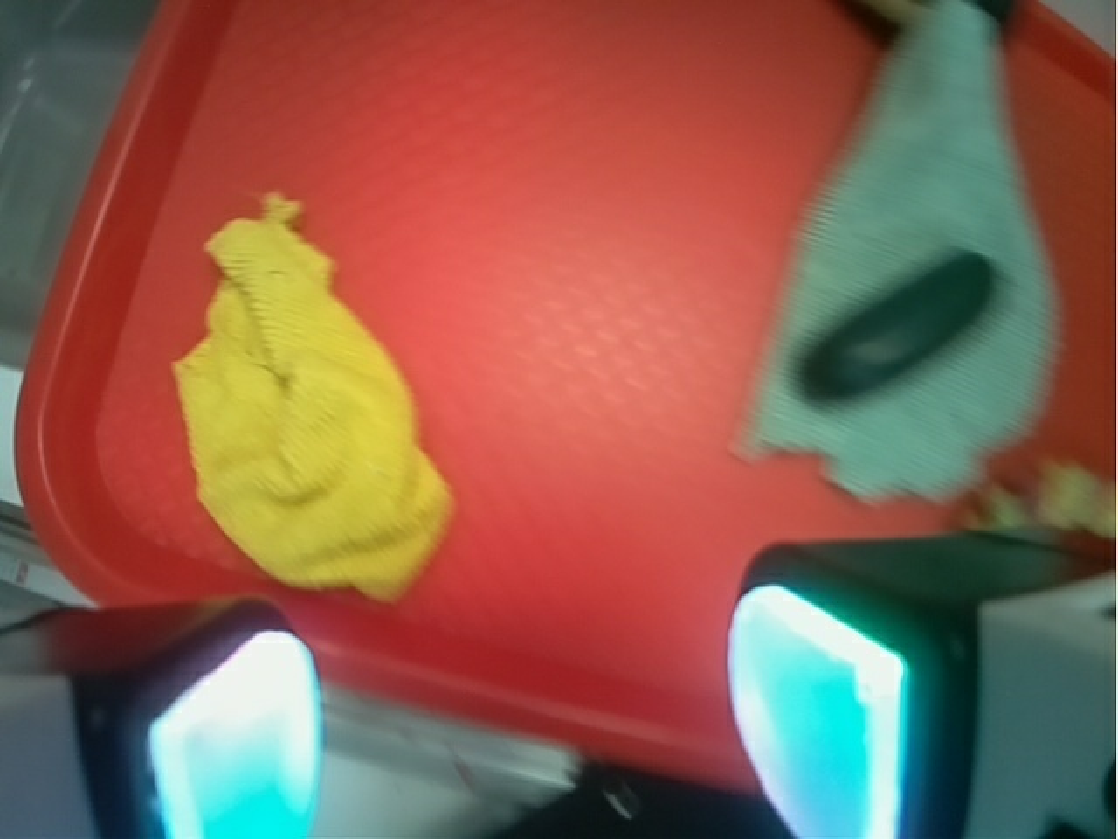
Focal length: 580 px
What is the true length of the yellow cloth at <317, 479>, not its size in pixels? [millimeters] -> 102 millimeters
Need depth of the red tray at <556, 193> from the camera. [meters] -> 0.182 meters
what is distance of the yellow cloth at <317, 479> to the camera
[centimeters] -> 13.8 centimeters
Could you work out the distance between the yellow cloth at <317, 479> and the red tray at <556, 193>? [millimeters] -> 114 millimeters
